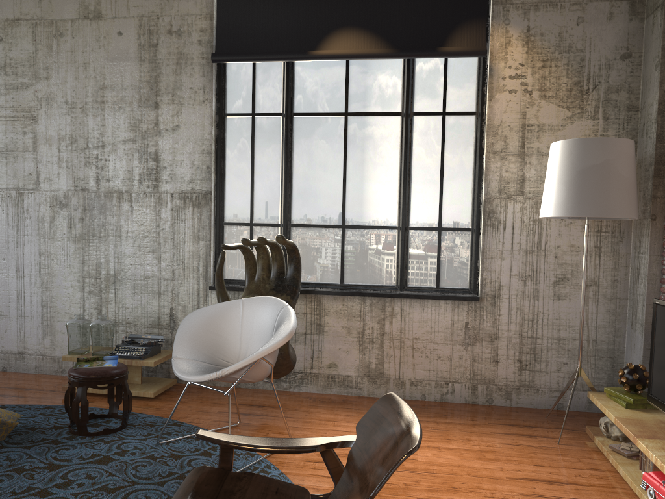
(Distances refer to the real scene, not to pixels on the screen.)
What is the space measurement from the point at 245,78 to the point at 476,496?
4118 mm

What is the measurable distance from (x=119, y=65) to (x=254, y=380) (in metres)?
3.50

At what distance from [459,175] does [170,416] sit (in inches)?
125

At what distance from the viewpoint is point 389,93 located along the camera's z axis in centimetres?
525

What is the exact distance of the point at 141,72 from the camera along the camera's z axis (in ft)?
18.0

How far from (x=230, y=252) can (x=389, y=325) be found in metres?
1.68

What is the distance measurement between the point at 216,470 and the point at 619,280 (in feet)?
12.6

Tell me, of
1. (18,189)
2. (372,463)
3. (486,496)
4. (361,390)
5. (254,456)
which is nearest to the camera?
(372,463)

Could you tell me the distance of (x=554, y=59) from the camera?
4.92 meters

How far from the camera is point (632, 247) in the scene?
490cm

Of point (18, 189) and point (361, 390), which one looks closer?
point (361, 390)

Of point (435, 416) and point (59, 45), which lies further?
point (59, 45)

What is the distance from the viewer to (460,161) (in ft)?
17.0

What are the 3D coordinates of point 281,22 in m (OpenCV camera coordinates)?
(-0.46, -2.24, 5.25)

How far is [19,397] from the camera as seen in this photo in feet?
16.6

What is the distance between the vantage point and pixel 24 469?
3.58 m

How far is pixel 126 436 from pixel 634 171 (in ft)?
13.6

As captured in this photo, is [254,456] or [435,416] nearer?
[254,456]

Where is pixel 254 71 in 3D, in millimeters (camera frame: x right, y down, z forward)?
(-738, -1850, 5427)

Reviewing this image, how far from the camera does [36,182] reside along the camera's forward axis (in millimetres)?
5739

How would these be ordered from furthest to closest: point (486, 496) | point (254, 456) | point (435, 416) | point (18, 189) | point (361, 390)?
point (18, 189)
point (361, 390)
point (435, 416)
point (254, 456)
point (486, 496)

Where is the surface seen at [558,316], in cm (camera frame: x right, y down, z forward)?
(198, 43, 504)

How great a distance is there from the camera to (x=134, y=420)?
4536 mm
